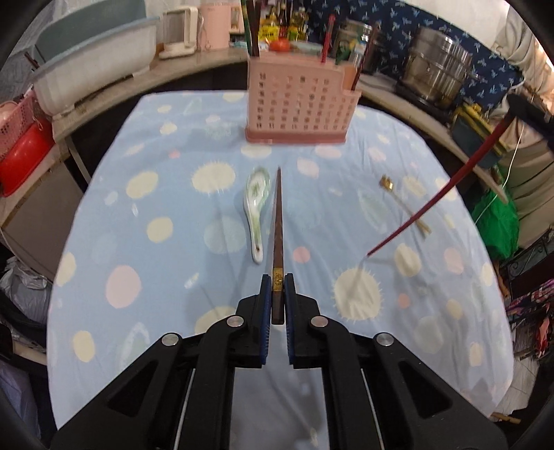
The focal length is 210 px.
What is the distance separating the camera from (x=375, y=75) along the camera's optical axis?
0.812 m

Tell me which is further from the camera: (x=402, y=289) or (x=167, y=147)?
(x=167, y=147)

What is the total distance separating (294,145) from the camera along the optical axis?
13.39 inches

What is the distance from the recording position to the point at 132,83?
37.3 cm

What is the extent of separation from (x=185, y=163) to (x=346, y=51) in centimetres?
92.4

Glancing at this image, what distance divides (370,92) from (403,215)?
545 mm

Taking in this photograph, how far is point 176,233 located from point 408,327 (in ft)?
0.943

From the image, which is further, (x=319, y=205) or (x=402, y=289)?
(x=319, y=205)

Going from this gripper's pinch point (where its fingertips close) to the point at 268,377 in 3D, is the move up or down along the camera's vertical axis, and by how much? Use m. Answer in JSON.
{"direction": "down", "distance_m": 0.098}

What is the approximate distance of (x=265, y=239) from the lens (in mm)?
235

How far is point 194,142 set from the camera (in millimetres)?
319

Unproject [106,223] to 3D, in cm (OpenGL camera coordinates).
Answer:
(-22.2, 0.1, -21.1)

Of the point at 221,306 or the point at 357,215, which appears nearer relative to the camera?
the point at 221,306

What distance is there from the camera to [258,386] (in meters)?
0.144

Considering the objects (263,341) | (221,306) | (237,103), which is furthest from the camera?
(237,103)

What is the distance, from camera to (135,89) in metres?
0.352

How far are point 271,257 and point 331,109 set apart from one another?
0.254 metres

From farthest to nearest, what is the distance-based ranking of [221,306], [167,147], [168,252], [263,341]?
1. [167,147]
2. [168,252]
3. [221,306]
4. [263,341]

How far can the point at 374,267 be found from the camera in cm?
23.0

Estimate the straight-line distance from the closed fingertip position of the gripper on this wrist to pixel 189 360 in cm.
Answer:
7.7

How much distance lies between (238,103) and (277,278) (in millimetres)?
411

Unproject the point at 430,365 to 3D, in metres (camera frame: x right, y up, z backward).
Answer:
(0.178, -0.163, -0.157)

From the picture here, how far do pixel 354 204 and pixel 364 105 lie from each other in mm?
560

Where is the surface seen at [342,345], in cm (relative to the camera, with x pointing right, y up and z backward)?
(2.3, -4.2, -6.3)

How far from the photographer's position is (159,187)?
0.841 ft

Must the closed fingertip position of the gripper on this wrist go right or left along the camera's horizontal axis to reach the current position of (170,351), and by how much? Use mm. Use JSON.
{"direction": "left", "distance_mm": 36}

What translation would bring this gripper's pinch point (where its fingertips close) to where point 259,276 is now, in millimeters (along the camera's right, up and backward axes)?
(-18, -17, -80)
